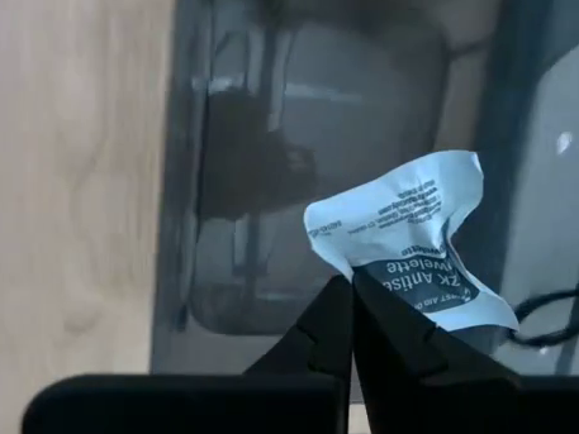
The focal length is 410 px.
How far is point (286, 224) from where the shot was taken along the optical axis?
0.200m

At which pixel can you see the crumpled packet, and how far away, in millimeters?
(411,223), 101 millimeters

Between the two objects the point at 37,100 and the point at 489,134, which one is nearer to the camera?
the point at 37,100

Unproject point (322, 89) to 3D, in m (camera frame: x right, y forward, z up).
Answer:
(0.016, 0.190, 0.060)

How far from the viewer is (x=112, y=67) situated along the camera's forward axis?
172mm

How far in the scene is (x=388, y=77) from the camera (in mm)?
195

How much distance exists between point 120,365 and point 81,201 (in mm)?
81

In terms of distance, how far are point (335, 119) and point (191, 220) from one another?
0.271 feet

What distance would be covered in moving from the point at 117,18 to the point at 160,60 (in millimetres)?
22

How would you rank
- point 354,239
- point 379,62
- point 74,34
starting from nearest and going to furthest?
point 354,239
point 74,34
point 379,62

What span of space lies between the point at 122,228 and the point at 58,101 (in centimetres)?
5.8

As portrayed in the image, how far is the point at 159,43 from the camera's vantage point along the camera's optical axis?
173mm

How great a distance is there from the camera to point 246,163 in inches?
7.51

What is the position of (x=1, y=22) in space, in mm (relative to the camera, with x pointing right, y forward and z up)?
(-110, 161, 75)

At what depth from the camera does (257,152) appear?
19.1cm

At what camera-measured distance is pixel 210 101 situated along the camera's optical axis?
0.597ft

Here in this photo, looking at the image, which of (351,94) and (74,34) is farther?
(351,94)

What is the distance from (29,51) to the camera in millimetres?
165
